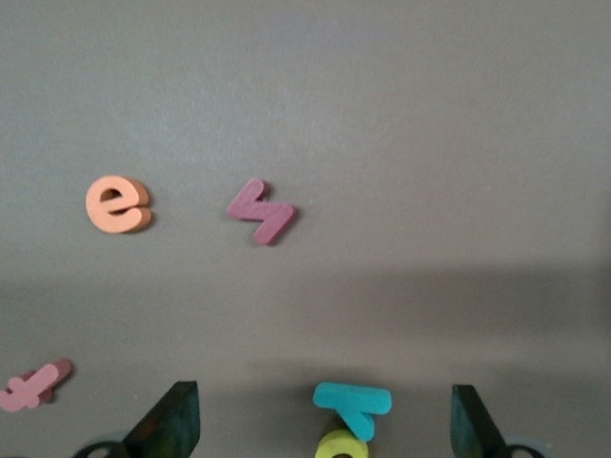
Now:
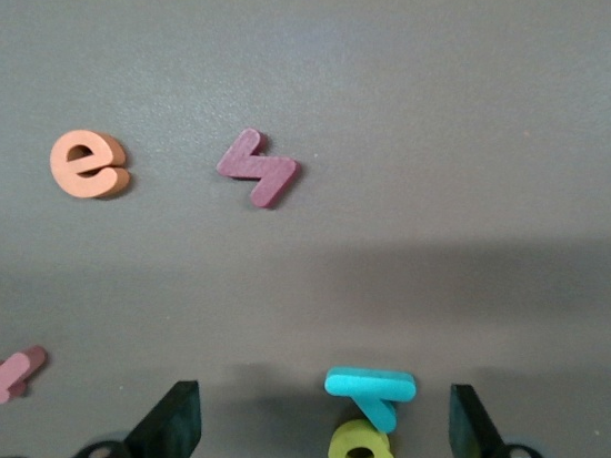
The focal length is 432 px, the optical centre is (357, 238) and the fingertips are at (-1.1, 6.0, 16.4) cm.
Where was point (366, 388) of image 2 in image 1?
[348, 401]
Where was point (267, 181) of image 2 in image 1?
[268, 223]
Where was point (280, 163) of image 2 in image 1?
[280, 208]
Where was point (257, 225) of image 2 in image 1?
[258, 259]
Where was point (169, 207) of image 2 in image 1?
[184, 242]
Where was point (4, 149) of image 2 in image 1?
[47, 189]
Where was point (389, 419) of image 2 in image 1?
[368, 429]
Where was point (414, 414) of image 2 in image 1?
[391, 425]
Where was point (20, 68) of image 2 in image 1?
[64, 122]
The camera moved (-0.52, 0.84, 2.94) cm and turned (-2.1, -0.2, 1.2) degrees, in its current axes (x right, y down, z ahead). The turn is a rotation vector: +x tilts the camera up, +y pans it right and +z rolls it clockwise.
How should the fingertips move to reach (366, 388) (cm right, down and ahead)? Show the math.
Match in image 1: (348, 401)
Lens distortion: small
Corrected for the turn = (348, 401) rotated by (2.1, 0.2, -1.2) degrees = (353, 383)
Shift in x = 353 - 366 = -13 px
Pixels from centre = 353 - 357 = -4 px
Depth = (focal length * move right - pixels from centre * move ahead) / shift = (432 * (-0.52) - (-4) * 2.94) / (-13) = (-224.64 - (-11.76)) / (-13) = -212.88 / (-13) = 16.4 cm
Right of the camera = (x - centre x) * depth / focal length = (366 - 357) * 16.4 / 432 = 0.3 cm
Down from the camera = (y - centre y) * depth / focal length = (388 - 238) * 16.4 / 432 = 5.7 cm
Offset = (right, down, depth) - fingertips = (0.3, 5.7, 16.4) - (-1.1, 6.0, 16.4) = (1.4, -0.3, 0.0) cm
Between the fingers? yes
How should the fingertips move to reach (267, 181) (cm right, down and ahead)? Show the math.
Match in image 1: (268, 223)
Lens distortion: small
Corrected for the turn = (268, 223) rotated by (2.1, 0.2, -1.2) degrees = (269, 209)
Shift in y = 209 - 181 = 28 px
Pixels from centre = 209 - 238 = -29 px
Depth = (focal length * move down - pixels from centre * move ahead) / shift = (432 * 0.84 - (-29) * 2.94) / 28 = (362.88 - (-85.26)) / 28 = 448.14 / 28 = 16.0 cm
Right of the camera = (x - centre x) * depth / focal length = (267 - 357) * 16.0 / 432 = -3.3 cm
Down from the camera = (y - centre y) * depth / focal length = (181 - 238) * 16.0 / 432 = -2.1 cm
Offset = (right, down, depth) - fingertips = (-3.3, -2.1, 16.0) - (-1.1, 6.0, 16.4) = (-2.2, -8.1, -0.4) cm
Between the fingers? no
